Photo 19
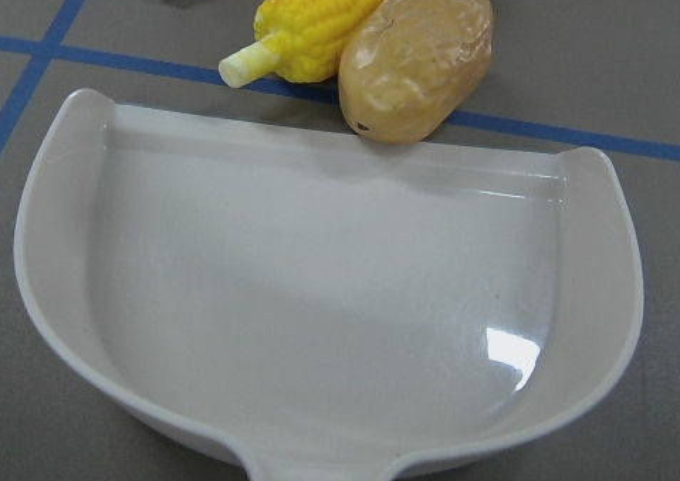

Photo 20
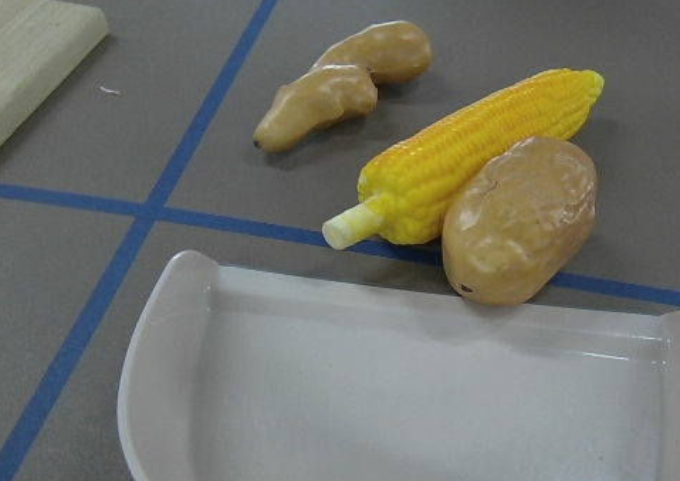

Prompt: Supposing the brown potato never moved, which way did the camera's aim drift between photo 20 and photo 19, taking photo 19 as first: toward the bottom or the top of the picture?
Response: The top.

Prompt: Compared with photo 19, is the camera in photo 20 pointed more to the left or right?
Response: Left.

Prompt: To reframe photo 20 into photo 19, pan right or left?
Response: Right.

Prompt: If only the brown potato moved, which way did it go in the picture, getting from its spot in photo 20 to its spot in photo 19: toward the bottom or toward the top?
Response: Toward the top.

